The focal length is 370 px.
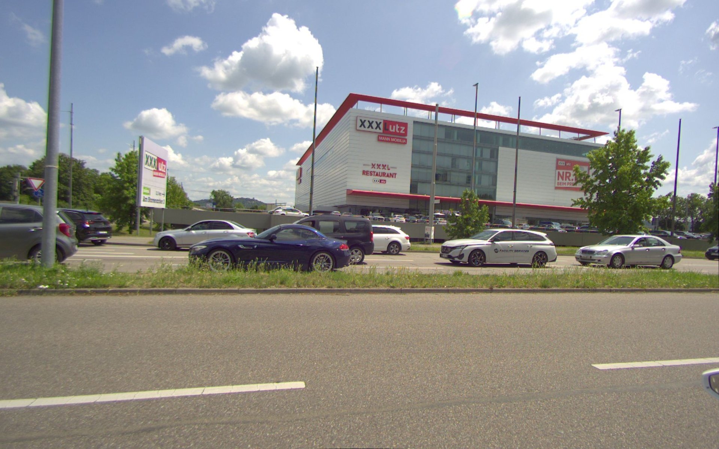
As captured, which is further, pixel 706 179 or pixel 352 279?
pixel 706 179

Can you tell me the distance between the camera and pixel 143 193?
24.0 m

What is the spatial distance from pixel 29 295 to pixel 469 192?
89.9ft

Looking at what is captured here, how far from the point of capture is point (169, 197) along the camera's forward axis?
49.7 meters

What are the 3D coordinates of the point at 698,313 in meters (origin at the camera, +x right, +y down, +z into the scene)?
(5.90, 1.45, 6.47)

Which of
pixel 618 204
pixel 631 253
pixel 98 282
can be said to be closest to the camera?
pixel 98 282

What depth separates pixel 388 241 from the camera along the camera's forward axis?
60.4 ft

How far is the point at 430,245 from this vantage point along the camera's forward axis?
23184 millimetres

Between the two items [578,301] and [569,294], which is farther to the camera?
[569,294]

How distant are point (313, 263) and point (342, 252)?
31.8 inches

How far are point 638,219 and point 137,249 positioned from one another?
122ft

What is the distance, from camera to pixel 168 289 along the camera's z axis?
617 centimetres

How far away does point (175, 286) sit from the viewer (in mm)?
6337

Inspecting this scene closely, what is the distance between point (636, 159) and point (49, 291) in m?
37.6

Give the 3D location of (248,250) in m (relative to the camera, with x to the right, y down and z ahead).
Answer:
(-2.80, 0.56, 9.04)

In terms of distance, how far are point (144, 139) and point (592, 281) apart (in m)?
25.6

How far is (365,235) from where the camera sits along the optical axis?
42.4 ft

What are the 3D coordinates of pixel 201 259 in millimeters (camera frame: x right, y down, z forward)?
(-3794, 728, 8706)

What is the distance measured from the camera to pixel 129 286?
6.28m

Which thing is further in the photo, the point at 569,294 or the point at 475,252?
the point at 475,252

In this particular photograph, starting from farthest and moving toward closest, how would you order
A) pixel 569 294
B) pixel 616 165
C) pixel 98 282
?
pixel 616 165 > pixel 569 294 > pixel 98 282

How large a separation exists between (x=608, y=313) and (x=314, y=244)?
6376mm

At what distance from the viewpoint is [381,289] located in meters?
7.05
